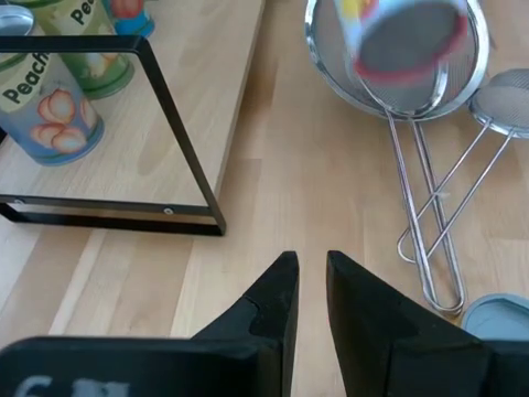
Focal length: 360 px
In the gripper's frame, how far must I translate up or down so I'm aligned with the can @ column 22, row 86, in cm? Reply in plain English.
Move the gripper 4.7 centimetres up.
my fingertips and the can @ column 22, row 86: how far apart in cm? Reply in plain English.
Distance from the fingertips to the can @ column 22, row 86: 24.8 centimetres.
